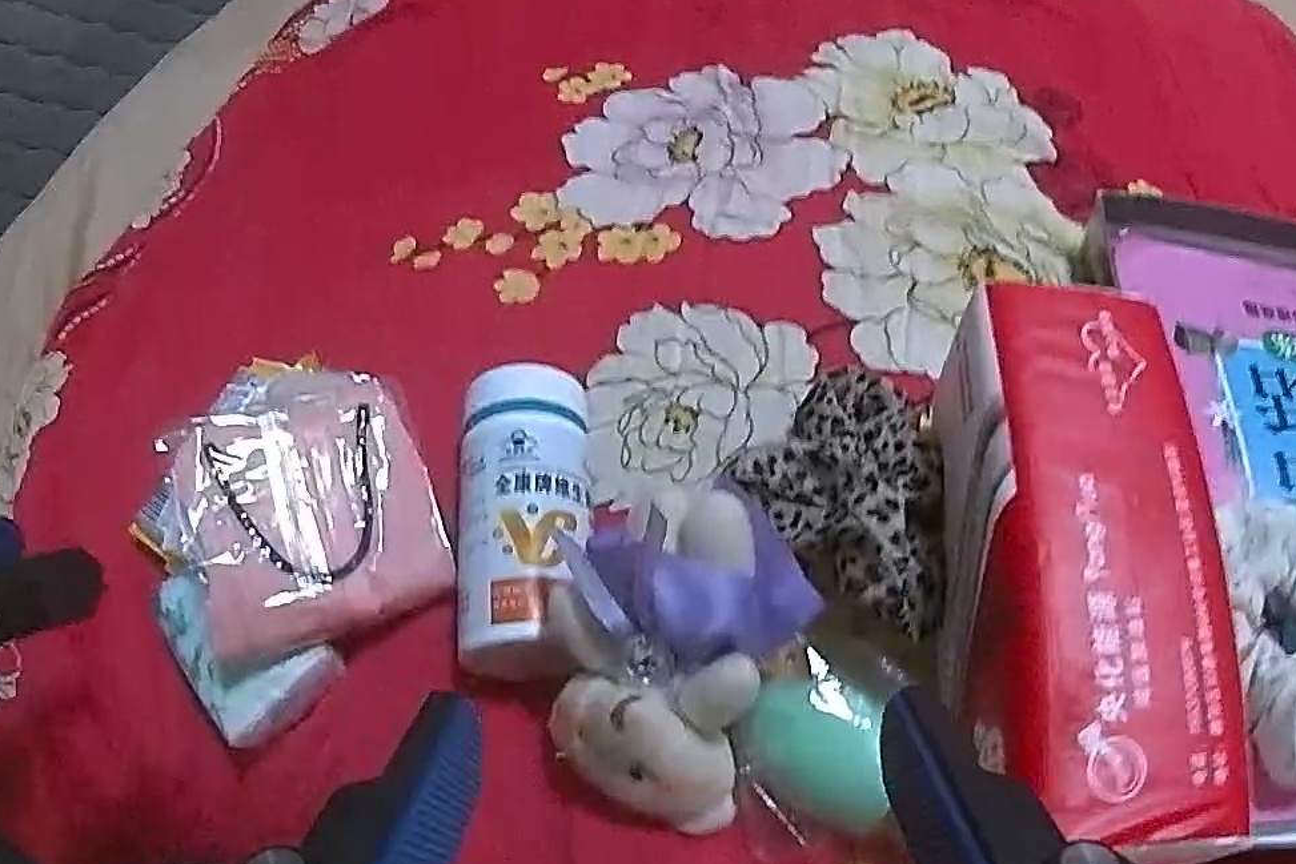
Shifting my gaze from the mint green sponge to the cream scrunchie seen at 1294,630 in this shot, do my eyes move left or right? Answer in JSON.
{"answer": "right"}

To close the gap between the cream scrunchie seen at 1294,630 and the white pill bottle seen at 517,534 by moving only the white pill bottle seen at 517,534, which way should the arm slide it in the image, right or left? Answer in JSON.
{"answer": "right"}

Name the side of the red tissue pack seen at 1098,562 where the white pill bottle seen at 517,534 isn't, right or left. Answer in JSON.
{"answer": "right"}

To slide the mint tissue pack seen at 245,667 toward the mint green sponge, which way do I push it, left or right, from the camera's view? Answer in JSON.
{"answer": "right"}

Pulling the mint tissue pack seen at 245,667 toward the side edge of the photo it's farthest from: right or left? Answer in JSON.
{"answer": "right"}

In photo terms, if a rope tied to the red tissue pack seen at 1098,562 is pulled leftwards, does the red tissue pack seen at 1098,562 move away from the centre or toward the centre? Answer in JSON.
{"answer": "toward the centre"}

